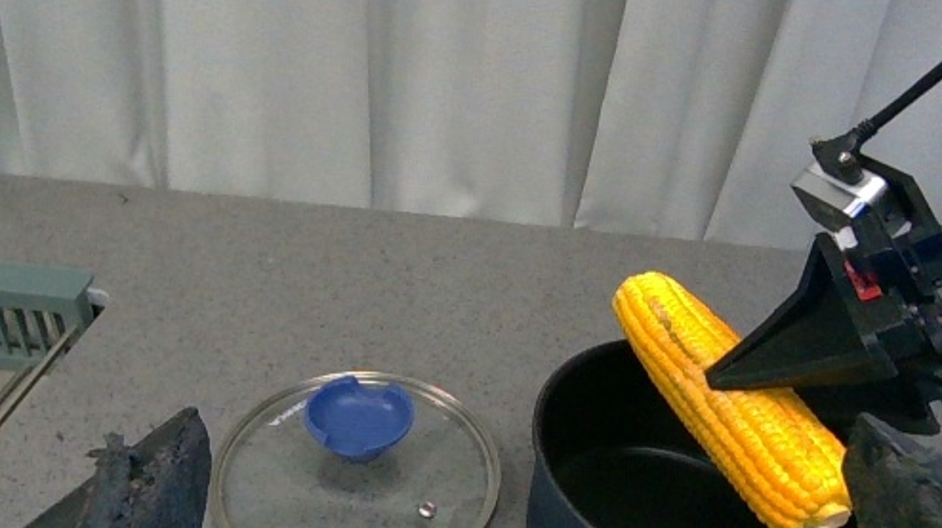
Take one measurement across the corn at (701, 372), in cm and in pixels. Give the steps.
True size: about 13.9 cm
Endpoints: (622, 284), (840, 524)
Size in the image = sqrt((840 - 622)^2 + (524 - 284)^2) = 324 px
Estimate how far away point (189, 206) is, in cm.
72.7
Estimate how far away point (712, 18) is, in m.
0.626
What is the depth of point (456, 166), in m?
0.719
